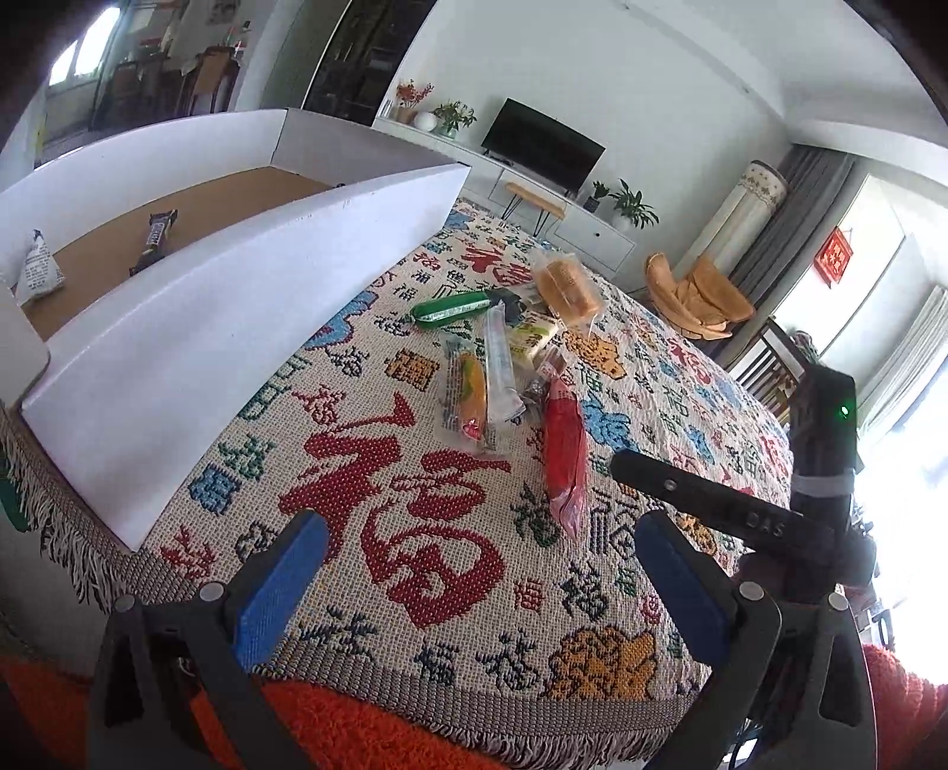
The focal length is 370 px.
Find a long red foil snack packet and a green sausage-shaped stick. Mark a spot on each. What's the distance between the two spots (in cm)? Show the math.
Long red foil snack packet: pixel (566, 451), depth ~ 23.1 cm
Green sausage-shaped stick: pixel (454, 308), depth ~ 30.5 cm
Gap in the image plane ~ 13.7 cm
Depth gap = 30.5 - 23.1 = 7.4 cm
Distance = sqrt(gap in the image plane**2 + depth gap**2) = sqrt(13.7**2 + 7.4**2) = 15.6 cm
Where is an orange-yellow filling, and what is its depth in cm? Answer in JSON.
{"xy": [466, 391], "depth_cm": 24.1}
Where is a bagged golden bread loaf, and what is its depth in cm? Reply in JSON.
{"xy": [566, 285], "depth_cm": 39.0}
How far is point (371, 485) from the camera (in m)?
0.187
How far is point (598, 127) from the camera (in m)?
2.170
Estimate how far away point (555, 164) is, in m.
2.437
